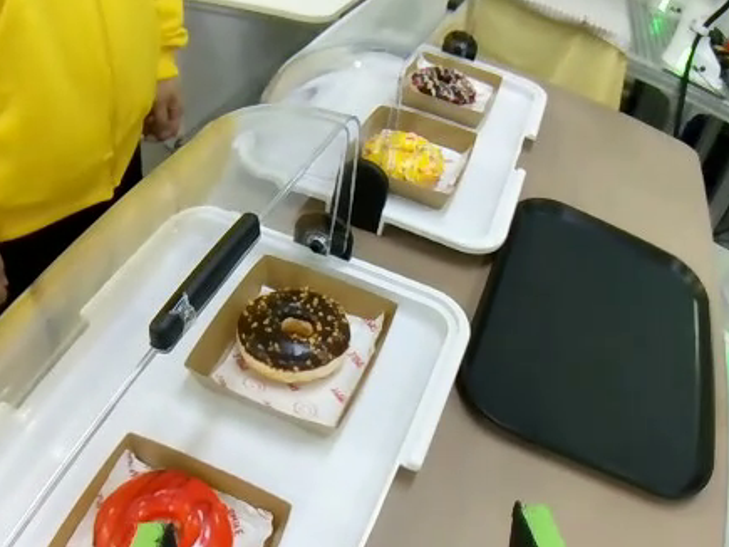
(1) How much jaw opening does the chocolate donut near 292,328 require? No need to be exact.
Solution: 9 cm
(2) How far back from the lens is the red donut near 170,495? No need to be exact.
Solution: 39 cm
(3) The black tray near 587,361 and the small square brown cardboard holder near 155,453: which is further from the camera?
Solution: the black tray
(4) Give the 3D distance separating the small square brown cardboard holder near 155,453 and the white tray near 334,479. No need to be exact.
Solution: 13 cm
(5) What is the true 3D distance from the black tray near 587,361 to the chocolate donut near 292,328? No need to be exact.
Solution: 29 cm
